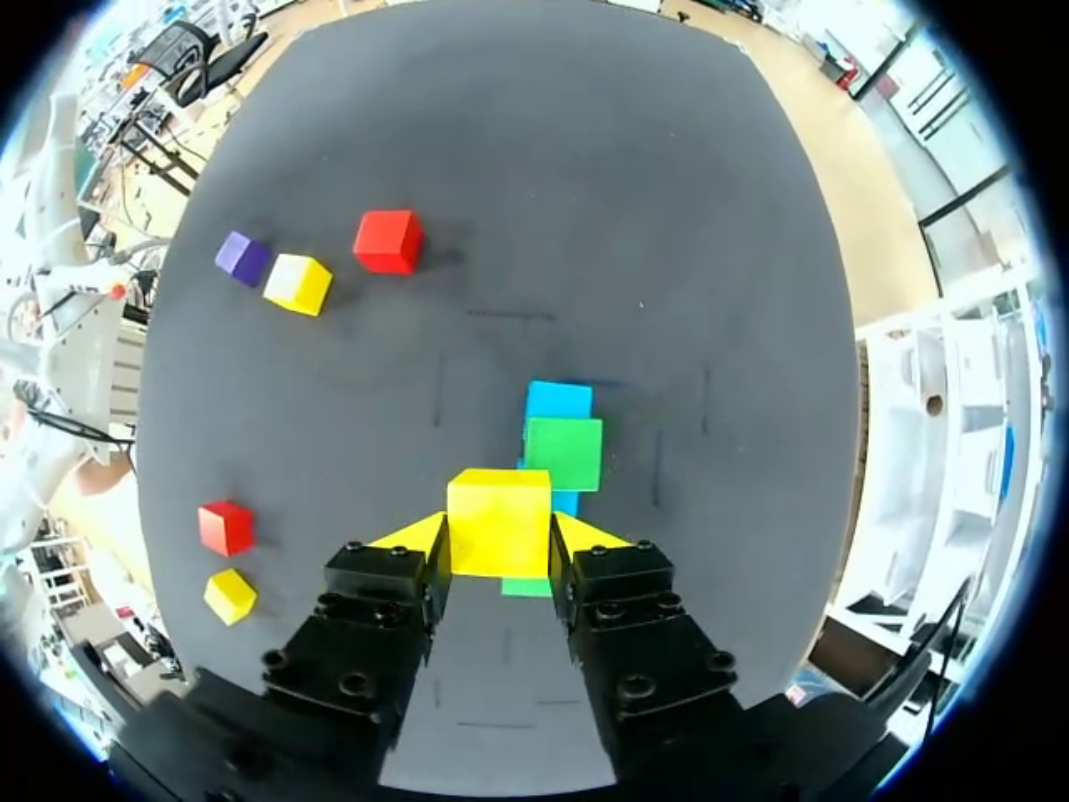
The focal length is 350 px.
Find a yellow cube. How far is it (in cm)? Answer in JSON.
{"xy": [298, 283], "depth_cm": 17.5}
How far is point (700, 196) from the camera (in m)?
0.209
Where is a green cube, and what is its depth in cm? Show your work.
Position in the image: (562, 443)
Endpoints: (525, 454), (600, 454)
Size in the image = 600 − 525 = 75 px
Physical size ≈ 3.0 cm
Depth = focal length × physical size ÷ size in the image = 350 × 3.0 ÷ 75 = 14.0 cm
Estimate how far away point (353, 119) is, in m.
0.220
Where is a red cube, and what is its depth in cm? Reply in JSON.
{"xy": [388, 243], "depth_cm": 17.8}
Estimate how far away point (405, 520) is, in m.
0.192
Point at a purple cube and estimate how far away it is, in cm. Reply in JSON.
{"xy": [243, 258], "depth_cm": 18.0}
